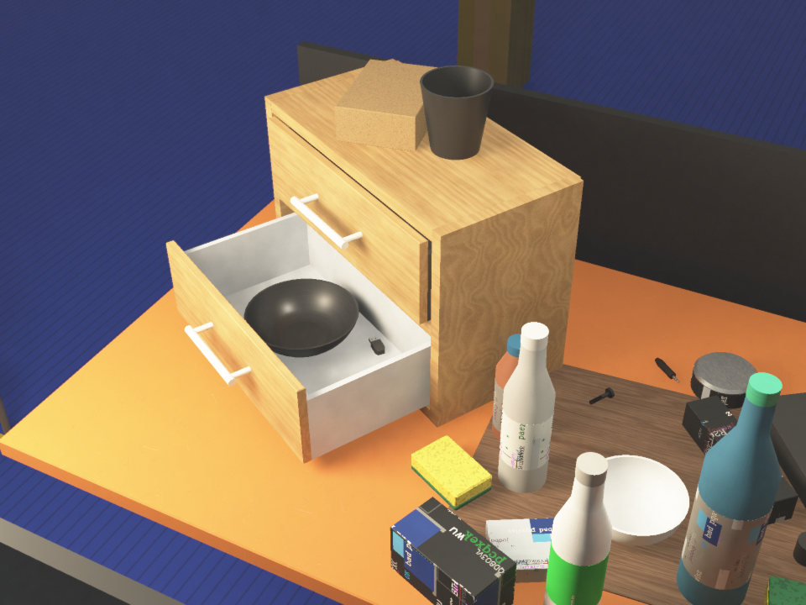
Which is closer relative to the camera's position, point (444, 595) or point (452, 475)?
point (444, 595)

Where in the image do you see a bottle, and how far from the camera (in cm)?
(580, 539), 104.6 cm

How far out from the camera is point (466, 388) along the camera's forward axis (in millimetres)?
1374

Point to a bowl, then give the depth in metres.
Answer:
(302, 316), 1.528 metres

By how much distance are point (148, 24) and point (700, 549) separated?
423.0cm

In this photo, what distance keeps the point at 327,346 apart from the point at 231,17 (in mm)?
3747

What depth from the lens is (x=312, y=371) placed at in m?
1.440

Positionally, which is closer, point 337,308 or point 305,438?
point 305,438

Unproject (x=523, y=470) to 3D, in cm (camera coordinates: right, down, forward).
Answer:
(14.4, 20.2, 126.7)

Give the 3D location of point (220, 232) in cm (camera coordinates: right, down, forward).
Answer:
(-59.5, -22.8, 344.5)

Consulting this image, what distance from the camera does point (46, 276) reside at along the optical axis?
3.260 m

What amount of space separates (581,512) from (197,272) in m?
0.640

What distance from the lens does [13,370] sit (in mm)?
2911

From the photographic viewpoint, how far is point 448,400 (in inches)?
53.76

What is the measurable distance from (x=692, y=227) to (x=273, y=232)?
0.637 metres

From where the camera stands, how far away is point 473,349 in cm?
134.0

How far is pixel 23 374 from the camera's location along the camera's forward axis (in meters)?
2.899

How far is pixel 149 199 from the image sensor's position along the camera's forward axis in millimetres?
3607

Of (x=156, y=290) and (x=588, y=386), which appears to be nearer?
(x=588, y=386)
